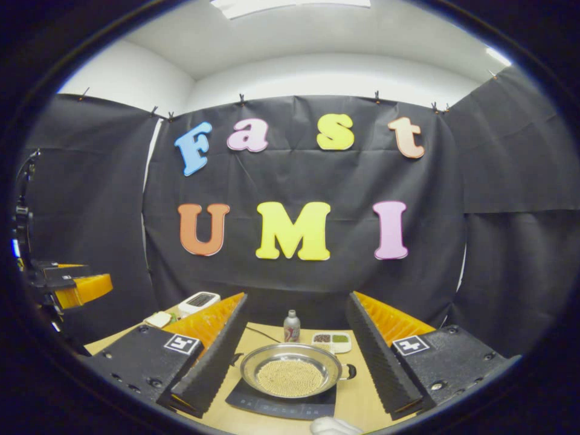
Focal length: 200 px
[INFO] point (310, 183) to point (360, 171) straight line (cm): 24.9
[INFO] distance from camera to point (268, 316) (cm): 86.5
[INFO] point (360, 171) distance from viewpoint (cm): 84.7
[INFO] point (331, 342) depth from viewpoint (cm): 60.7
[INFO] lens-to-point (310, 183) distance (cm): 89.5
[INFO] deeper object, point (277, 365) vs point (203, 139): point (203, 139)
